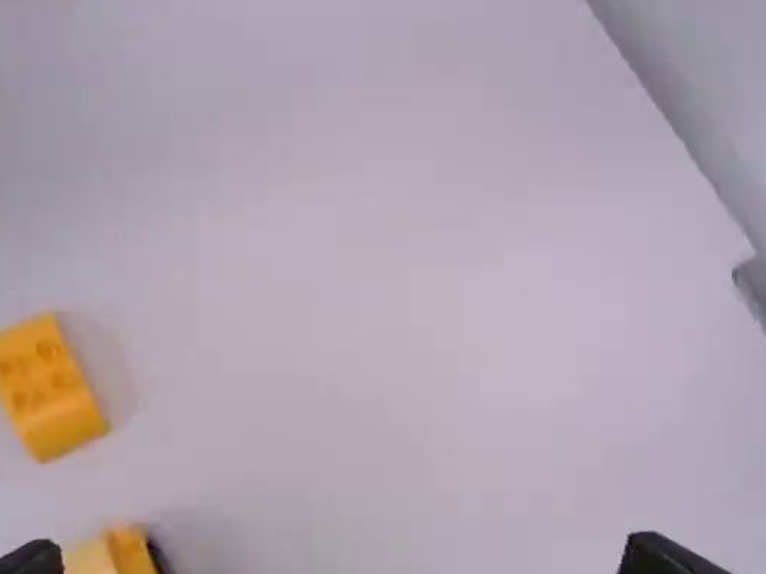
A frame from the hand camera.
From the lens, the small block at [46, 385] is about 24cm away.
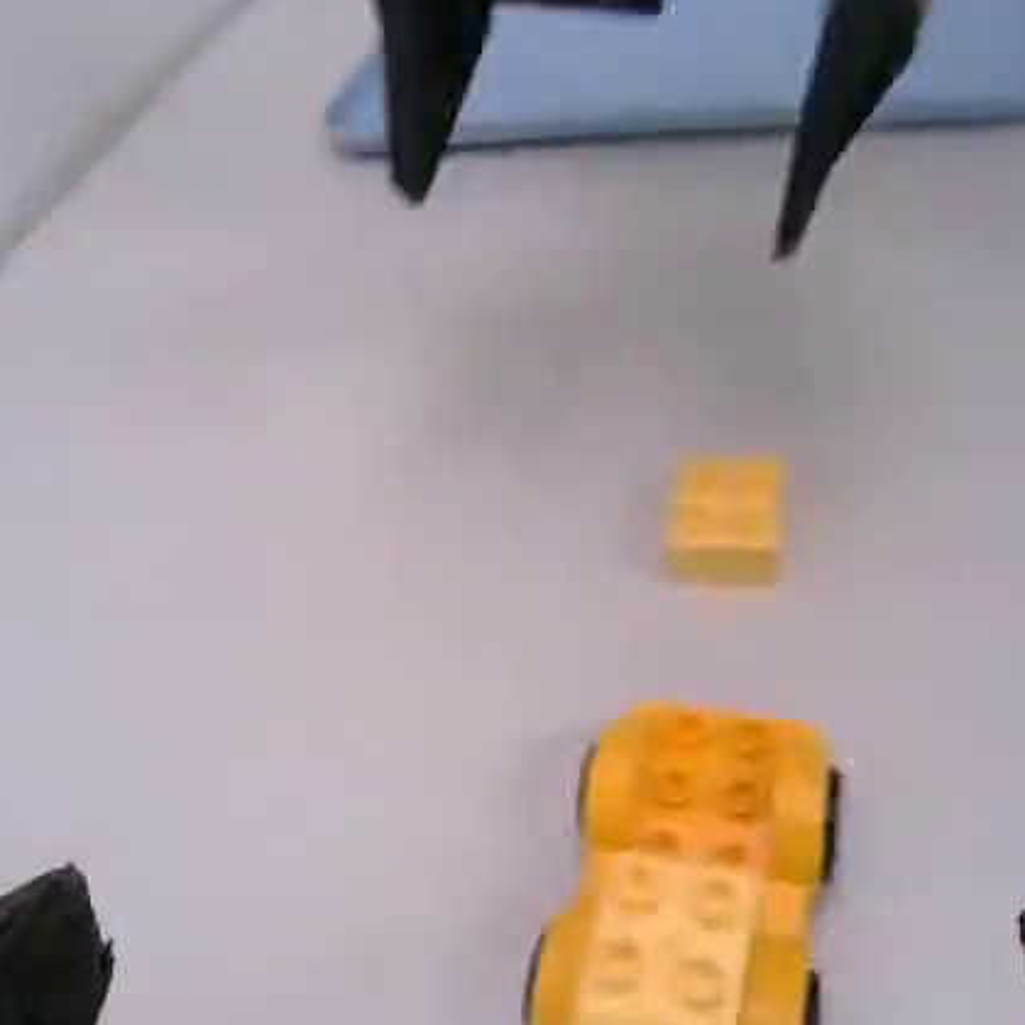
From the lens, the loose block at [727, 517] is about 28cm away.
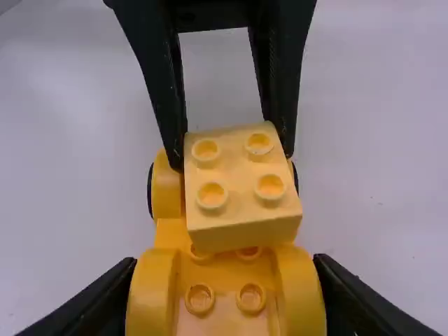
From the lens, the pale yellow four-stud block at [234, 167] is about 9cm away.
